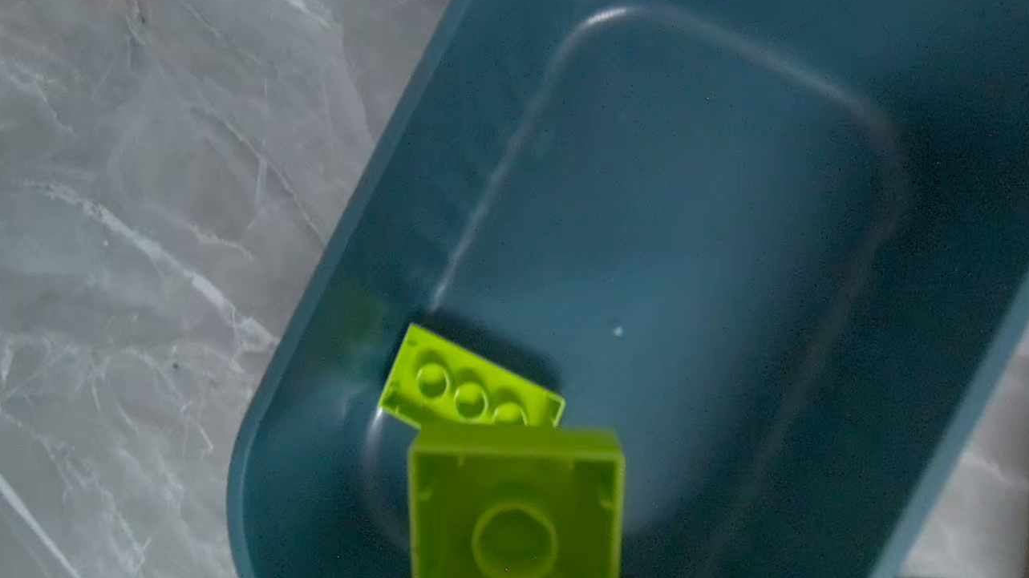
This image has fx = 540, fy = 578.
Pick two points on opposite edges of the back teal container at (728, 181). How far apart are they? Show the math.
Physical size ≈ 16.3 cm
Edges: (370, 163), (956, 458)
Apparent size = √((956 - 370)² + (458 - 163)²) = 656 px
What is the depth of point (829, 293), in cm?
18.8
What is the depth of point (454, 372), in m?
0.197
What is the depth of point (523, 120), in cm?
20.7
